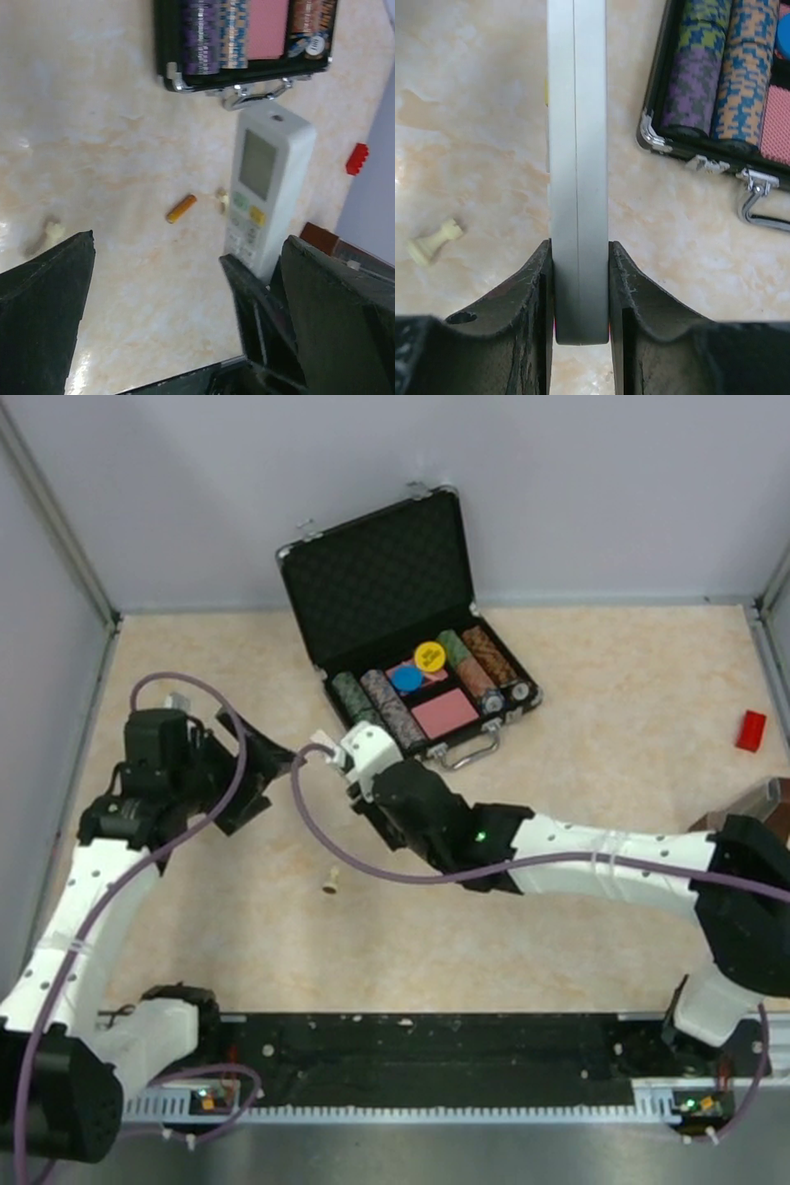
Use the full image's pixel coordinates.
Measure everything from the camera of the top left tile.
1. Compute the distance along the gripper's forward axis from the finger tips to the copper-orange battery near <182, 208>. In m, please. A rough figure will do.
0.17 metres.
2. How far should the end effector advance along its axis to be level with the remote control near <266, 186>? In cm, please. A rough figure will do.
4 centimetres.
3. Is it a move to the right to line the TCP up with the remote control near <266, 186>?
Yes.
